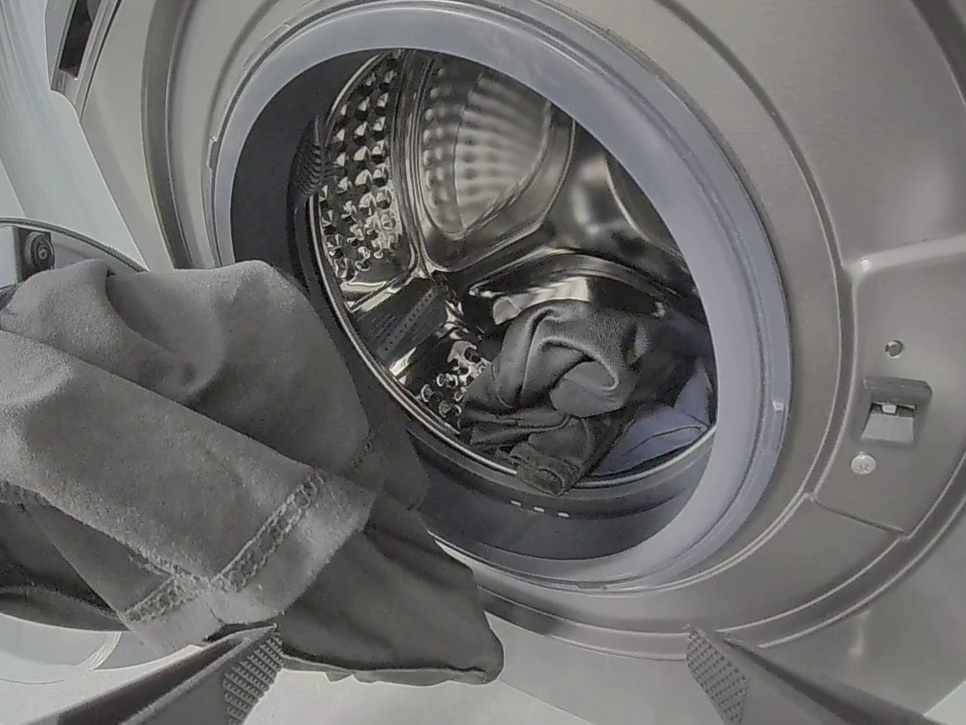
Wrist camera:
Quick check: width of the cloth seen at (572, 373) in centimeters? No need to be exact.
13 cm
How far back from the lens is the washing machine drum in centimeters? No need to be exact.
7 cm
